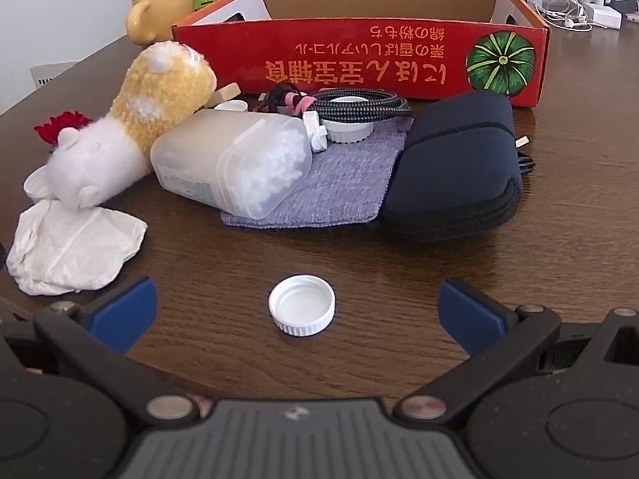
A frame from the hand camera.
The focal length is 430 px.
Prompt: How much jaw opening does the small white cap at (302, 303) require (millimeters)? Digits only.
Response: 30

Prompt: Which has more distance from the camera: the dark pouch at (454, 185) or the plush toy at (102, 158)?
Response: plush toy

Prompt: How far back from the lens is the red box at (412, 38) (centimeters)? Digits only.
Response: 32

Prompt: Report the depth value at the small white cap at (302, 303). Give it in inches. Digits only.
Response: 8

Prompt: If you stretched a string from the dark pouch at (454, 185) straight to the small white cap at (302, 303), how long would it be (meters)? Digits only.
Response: 0.09

